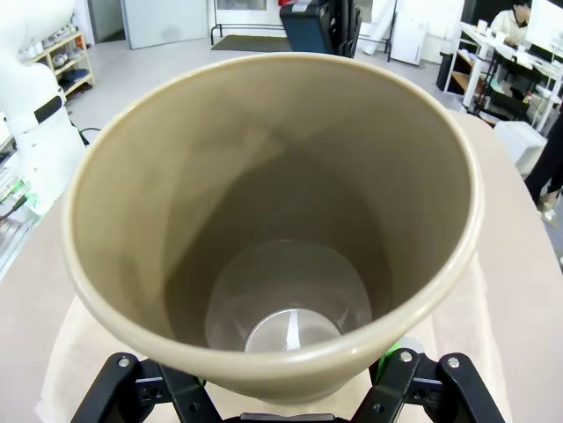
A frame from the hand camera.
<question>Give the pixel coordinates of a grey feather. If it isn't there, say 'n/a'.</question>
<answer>n/a</answer>
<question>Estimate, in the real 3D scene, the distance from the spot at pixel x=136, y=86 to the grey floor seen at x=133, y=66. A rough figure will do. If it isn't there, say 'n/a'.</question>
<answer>2 ft</answer>
